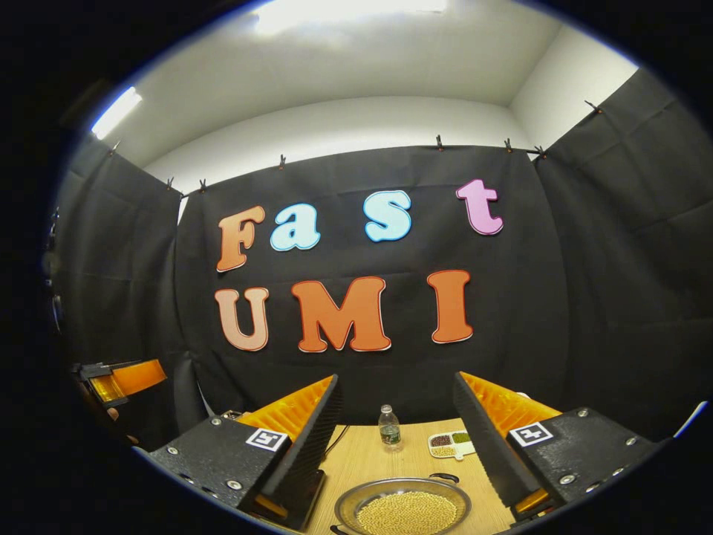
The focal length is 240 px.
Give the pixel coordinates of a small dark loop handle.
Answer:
(447,476)

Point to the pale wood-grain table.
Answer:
(363, 454)

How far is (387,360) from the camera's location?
0.793m

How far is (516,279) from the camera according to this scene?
767 mm

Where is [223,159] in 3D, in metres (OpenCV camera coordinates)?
(-1.107, -0.971, 1.513)

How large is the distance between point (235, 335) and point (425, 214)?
969 millimetres

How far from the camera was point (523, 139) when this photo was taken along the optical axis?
1433 mm

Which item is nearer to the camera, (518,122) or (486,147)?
(486,147)

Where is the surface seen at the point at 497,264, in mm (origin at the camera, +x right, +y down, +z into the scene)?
(536, -14, 794)

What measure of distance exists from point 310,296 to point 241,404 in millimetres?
734

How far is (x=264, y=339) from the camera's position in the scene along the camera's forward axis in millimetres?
865

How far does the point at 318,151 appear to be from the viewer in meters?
1.229

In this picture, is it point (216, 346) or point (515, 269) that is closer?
point (515, 269)

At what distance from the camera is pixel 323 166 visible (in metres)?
1.006

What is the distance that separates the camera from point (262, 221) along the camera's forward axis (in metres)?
0.969

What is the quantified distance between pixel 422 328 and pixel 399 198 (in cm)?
58.5

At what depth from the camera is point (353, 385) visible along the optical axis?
79.4 cm

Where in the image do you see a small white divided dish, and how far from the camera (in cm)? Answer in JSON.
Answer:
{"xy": [450, 444], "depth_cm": 47.8}

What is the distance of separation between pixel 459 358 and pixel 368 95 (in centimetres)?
268.8

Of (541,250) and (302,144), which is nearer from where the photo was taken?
(541,250)
